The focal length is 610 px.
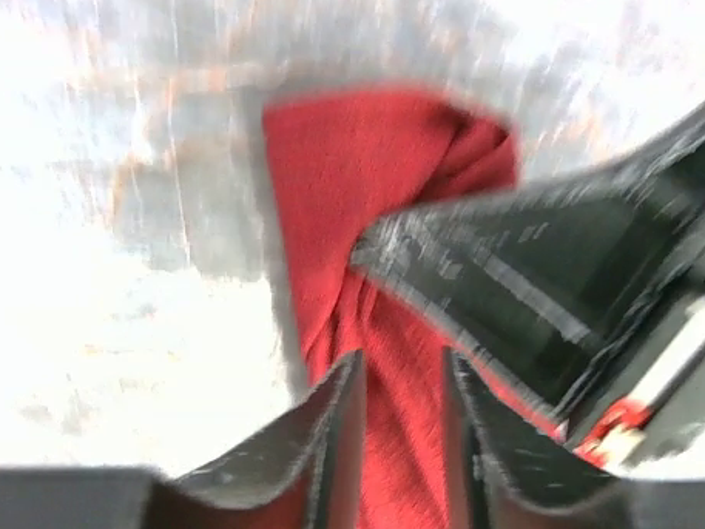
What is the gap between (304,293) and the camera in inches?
7.83

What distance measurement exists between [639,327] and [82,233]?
0.153 m

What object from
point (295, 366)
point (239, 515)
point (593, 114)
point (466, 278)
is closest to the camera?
point (239, 515)

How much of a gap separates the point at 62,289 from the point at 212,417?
62mm

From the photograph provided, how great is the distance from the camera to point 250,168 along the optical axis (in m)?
0.195

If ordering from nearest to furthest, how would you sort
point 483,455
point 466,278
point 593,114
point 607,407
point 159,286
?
point 483,455, point 607,407, point 466,278, point 159,286, point 593,114

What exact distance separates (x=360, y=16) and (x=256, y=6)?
0.034 meters

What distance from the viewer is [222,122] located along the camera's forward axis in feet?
0.620

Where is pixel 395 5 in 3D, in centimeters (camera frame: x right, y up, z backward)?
(1.5, 8.5, -20.2)

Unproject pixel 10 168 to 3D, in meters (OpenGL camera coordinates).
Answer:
(-0.091, 0.025, -0.170)

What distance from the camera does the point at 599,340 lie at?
0.483ft

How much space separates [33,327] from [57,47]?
0.078m

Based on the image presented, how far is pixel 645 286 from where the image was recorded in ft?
0.453

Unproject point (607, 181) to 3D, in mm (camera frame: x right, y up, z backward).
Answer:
(62, 20, -143)

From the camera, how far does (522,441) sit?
8.8 cm

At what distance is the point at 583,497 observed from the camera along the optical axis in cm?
6.4

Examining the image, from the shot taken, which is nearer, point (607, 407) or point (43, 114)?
point (607, 407)

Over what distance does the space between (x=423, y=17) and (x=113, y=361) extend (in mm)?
150

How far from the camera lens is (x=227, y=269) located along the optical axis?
199mm

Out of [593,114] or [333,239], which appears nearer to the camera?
[333,239]

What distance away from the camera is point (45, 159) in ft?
0.567

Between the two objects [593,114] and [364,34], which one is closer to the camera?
[364,34]

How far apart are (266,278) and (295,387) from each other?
0.137 feet
